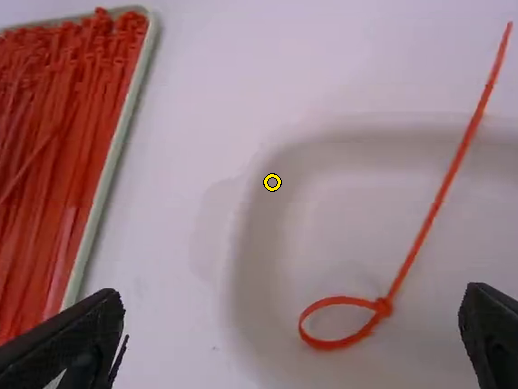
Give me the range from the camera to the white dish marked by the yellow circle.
In this image, the depth of the white dish marked by the yellow circle is roughly 21.4 centimetres.
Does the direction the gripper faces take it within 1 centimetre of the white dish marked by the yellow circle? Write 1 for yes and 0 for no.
0
